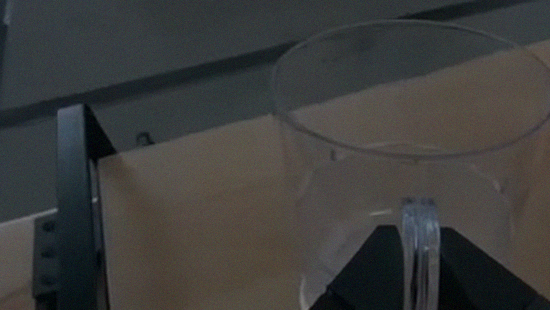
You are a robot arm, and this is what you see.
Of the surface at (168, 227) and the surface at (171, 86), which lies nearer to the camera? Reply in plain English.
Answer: Should be the surface at (168, 227).
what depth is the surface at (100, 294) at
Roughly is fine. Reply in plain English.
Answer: It's 19 cm away.
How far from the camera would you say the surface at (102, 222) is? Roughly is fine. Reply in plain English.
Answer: Approximately 22 cm.
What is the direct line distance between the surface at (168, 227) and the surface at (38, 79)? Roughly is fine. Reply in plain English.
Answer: The distance is about 188 cm.
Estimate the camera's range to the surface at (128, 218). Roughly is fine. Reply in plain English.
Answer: Depth: 22 cm.
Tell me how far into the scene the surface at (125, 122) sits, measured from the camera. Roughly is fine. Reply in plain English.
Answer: Depth: 169 cm.
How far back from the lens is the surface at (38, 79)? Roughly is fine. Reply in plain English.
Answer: The surface at (38, 79) sits about 192 cm away.
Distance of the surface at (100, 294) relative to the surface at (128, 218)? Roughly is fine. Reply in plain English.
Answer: I get 4 cm.
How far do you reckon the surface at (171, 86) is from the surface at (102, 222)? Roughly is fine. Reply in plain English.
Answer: Close to 158 cm.
